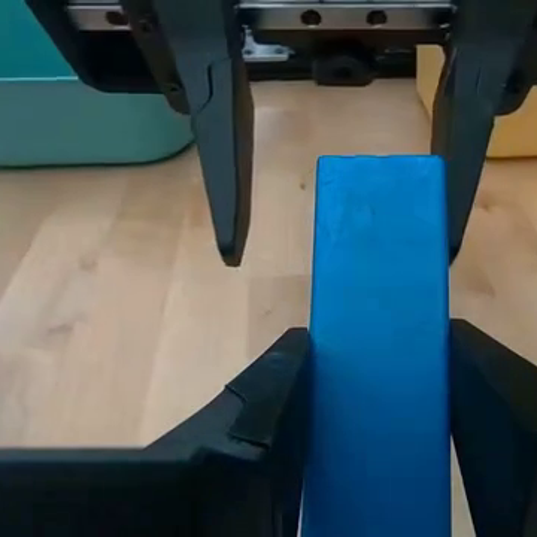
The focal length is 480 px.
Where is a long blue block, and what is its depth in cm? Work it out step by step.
Location: (376, 492)
Edge pixels: (312, 346), (446, 346)
Size in the image = 446 − 312 = 134 px
Real size ≈ 2.7 cm
Distance from the camera = focal length × real size / size in the image = 480 × 2.7 / 134 = 9.7 cm
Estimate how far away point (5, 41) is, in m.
0.447
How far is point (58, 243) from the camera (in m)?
0.306
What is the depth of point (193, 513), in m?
0.038
